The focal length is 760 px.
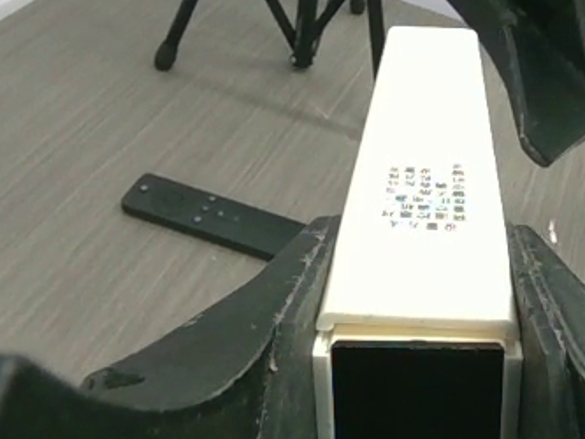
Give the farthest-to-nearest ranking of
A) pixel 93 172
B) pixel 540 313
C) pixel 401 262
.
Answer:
pixel 93 172 > pixel 401 262 > pixel 540 313

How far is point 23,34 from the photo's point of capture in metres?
0.752

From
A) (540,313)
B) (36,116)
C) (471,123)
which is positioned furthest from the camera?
(36,116)

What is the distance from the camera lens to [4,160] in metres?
0.634

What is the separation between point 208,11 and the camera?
2.640 ft

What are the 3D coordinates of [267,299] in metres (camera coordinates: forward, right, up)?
(0.104, -0.003, -0.010)

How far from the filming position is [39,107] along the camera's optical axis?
2.226ft

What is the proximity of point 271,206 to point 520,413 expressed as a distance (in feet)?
1.696

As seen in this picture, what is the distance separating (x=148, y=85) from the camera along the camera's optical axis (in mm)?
712

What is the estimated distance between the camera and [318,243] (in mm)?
130

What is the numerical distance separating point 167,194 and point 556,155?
382 mm

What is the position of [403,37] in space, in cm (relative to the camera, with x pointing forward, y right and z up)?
(22.0, 3.3, 5.4)

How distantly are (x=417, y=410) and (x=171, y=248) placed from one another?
487 mm

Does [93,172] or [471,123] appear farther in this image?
[93,172]

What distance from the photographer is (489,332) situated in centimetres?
10.3

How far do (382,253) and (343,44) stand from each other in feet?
2.266

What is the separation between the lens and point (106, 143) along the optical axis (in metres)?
0.654

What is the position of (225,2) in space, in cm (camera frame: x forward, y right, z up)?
(82.2, -7.0, 23.3)

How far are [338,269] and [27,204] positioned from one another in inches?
20.65

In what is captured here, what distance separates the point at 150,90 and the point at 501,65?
0.459 m

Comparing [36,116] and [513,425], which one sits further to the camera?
[36,116]

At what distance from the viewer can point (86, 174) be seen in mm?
627

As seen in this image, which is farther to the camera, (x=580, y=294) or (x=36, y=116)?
(x=36, y=116)
